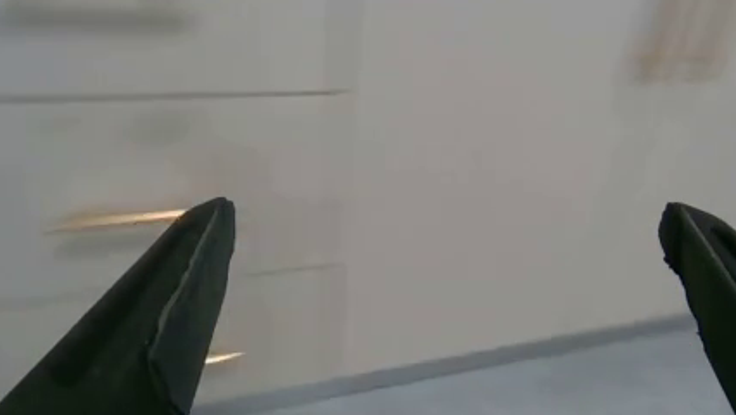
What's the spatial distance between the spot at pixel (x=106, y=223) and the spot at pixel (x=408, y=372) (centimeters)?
~53.4 centimeters

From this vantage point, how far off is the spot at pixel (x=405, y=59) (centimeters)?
~59.2 centimeters

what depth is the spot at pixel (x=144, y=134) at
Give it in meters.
~0.551 meters

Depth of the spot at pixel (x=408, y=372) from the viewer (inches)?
~36.1 inches

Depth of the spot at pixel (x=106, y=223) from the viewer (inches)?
~23.0 inches

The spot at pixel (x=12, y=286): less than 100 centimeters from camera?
yes

